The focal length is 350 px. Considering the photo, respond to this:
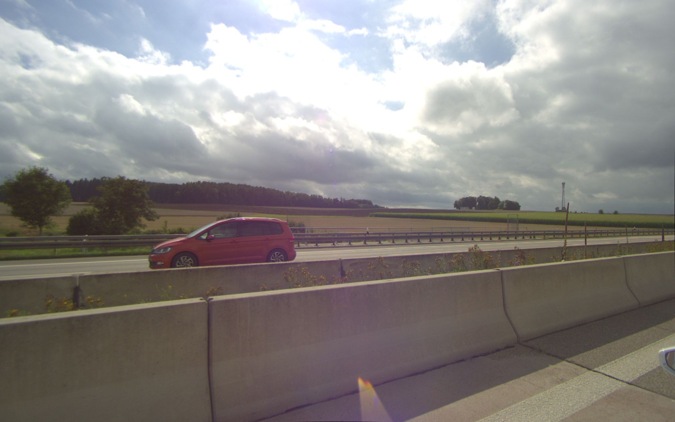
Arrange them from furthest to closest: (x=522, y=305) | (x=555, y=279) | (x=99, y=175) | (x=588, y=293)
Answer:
(x=99, y=175)
(x=588, y=293)
(x=555, y=279)
(x=522, y=305)

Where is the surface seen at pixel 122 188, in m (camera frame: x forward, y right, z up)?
(34.85, -21.88, 2.42)

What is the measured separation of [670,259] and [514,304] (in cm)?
573

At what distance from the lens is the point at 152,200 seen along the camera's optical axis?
123 ft

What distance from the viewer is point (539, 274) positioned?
4800 millimetres

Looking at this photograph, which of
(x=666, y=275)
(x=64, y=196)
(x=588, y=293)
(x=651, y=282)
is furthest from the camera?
(x=64, y=196)

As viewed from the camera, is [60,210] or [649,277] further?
[60,210]

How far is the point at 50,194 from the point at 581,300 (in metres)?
44.9

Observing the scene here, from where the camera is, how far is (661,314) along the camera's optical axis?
17.4 ft

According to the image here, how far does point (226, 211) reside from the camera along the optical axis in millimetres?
48313

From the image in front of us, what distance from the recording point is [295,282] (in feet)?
17.2

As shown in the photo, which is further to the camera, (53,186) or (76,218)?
(76,218)

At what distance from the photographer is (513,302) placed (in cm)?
439

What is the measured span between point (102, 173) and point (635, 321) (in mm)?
41374

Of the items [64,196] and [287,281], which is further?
[64,196]

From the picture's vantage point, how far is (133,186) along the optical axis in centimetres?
3658

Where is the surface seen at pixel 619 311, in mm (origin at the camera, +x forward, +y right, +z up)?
(5470, 4414, -1487)

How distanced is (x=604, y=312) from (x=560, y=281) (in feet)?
3.32

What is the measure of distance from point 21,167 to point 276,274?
43.9m

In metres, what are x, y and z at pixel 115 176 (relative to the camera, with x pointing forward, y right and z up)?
(35.71, -23.17, 3.69)

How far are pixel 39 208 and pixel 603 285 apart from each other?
156 feet

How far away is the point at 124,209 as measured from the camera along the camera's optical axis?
112 ft

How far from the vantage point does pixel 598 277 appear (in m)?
5.68
